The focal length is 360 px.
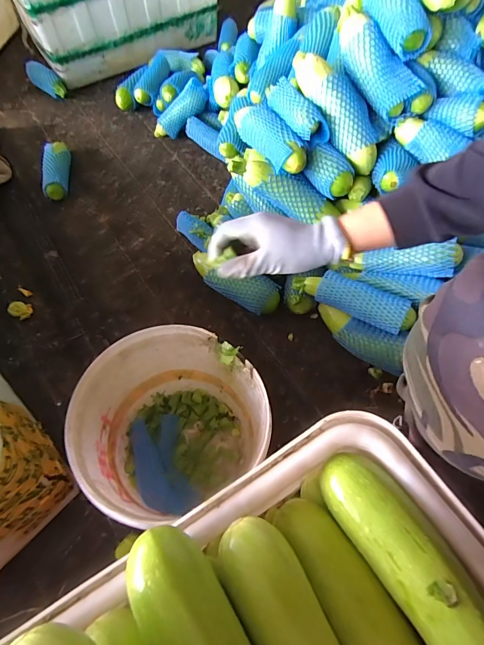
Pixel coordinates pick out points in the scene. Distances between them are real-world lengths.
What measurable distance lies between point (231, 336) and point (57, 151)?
0.768 meters

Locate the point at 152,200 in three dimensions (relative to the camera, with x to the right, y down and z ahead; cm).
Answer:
(-24.6, -33.5, 99.8)

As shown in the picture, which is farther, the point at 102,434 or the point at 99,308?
the point at 99,308

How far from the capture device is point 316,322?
79.3 cm

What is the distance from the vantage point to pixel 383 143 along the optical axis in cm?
72.6

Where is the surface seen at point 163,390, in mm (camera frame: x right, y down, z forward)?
(-146, 128, 678)

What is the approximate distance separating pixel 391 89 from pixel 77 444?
2.596ft

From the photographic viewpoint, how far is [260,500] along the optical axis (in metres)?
0.329

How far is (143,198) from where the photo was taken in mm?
1003

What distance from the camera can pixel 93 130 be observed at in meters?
1.129

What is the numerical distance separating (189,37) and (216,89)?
0.566m

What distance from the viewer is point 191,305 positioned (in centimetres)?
82.6

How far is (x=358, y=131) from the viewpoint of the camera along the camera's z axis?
69.9 cm

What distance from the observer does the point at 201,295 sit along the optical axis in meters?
0.838

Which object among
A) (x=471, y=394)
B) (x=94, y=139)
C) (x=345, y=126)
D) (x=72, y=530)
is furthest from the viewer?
(x=94, y=139)

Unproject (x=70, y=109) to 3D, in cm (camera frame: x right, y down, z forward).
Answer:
(-57.7, -71.8, 122.2)

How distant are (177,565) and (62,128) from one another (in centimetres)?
131.8

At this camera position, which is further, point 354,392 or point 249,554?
point 354,392

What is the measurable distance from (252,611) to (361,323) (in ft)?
1.765

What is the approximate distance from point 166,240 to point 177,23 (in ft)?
2.915

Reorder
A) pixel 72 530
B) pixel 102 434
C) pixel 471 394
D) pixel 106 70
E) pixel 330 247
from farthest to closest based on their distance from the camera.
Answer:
pixel 106 70 > pixel 72 530 > pixel 102 434 > pixel 330 247 > pixel 471 394

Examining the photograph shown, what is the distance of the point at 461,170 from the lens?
36.2 cm

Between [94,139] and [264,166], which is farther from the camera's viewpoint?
[94,139]
